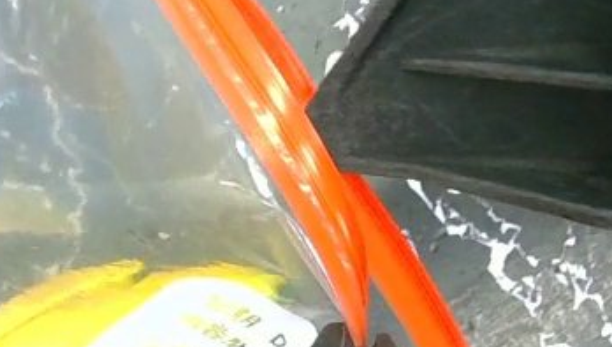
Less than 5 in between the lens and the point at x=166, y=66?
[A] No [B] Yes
A
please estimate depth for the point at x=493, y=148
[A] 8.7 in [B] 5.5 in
B
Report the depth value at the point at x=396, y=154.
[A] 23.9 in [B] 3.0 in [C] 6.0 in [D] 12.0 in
C
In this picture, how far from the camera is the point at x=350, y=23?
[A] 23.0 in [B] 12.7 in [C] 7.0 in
B
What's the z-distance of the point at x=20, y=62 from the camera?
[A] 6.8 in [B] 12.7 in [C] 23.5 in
B
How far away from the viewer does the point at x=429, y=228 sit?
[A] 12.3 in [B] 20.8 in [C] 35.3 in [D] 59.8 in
A
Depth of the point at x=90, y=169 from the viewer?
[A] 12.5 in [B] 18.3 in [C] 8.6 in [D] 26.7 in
A
